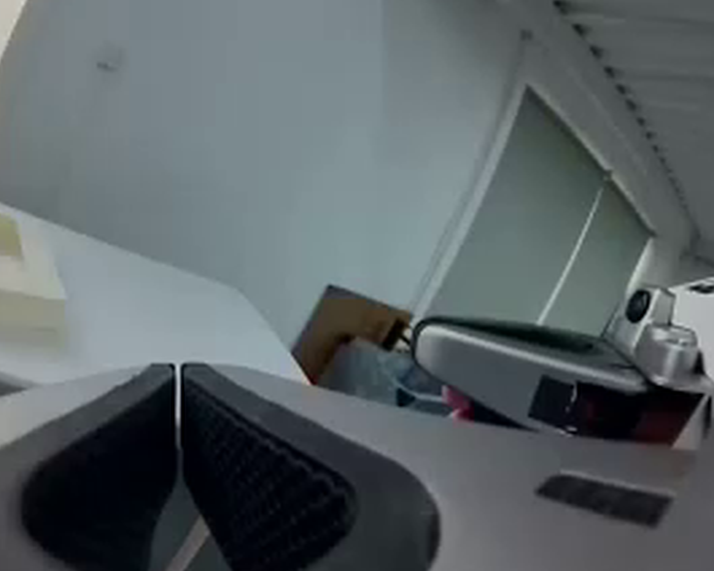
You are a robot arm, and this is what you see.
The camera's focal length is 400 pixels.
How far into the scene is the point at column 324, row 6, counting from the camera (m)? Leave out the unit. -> 1.45
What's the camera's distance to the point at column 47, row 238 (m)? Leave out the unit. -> 0.73
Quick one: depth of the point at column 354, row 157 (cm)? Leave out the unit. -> 181
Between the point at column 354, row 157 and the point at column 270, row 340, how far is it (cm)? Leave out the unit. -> 110
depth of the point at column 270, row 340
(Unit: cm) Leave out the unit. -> 98
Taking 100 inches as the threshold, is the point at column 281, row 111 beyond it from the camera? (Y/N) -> N.
